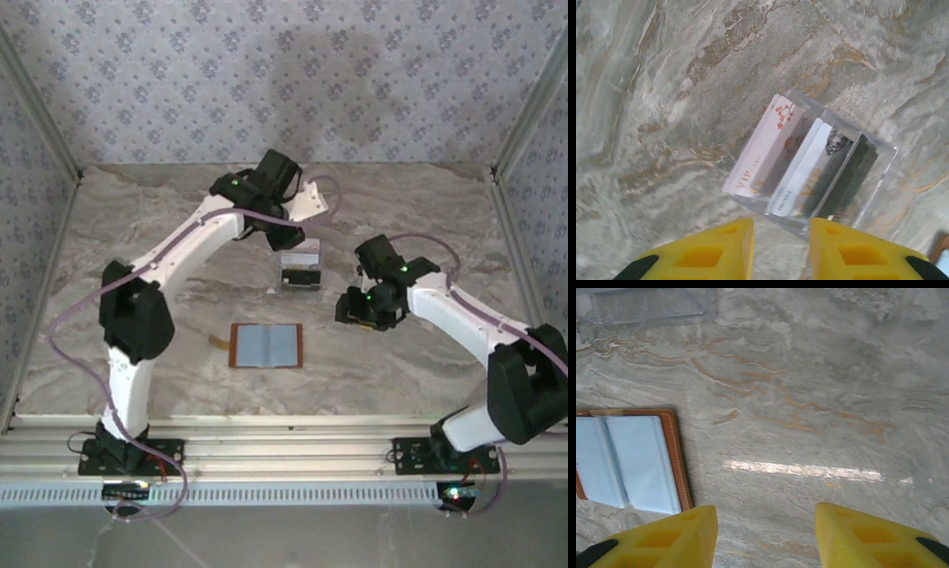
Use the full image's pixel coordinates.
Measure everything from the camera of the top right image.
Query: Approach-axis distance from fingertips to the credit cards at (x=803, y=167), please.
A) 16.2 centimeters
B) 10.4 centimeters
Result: B
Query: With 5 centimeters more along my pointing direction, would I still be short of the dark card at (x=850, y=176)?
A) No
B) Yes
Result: B
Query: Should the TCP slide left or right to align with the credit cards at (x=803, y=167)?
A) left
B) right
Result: B
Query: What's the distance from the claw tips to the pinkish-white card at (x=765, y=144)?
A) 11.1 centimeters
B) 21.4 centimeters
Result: A
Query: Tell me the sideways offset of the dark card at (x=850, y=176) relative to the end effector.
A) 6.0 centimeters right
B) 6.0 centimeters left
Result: A
